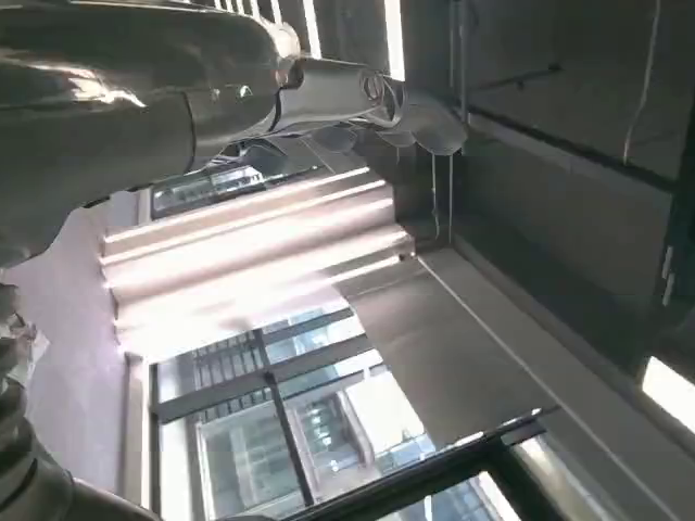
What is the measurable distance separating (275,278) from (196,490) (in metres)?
1.668

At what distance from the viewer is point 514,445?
2.742 m

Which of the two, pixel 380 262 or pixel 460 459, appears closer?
pixel 460 459

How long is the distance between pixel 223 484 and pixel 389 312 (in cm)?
171.2

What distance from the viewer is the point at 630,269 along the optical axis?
2693 millimetres

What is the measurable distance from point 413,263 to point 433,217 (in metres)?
0.497

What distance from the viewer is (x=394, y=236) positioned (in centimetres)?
413.0

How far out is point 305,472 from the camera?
2910 millimetres

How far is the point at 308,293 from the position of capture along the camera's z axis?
3.968 m

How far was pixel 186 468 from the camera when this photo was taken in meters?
3.147

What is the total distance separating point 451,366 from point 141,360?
7.733 ft

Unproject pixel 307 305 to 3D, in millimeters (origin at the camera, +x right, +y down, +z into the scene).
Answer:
(-343, 389, 4021)

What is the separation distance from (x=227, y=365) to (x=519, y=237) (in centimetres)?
257.9

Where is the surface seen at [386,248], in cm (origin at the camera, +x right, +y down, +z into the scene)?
(33.4, -10.9, 407.4)

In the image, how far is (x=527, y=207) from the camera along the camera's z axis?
136.16 inches

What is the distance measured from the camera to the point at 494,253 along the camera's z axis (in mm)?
3660

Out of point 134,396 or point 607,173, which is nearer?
point 607,173

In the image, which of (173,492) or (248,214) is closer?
(173,492)

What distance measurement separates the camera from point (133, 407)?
318.0 cm

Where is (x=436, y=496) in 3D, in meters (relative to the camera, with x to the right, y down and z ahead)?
(0.501, 1.338, 2.622)

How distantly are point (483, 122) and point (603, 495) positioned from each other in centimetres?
228.7
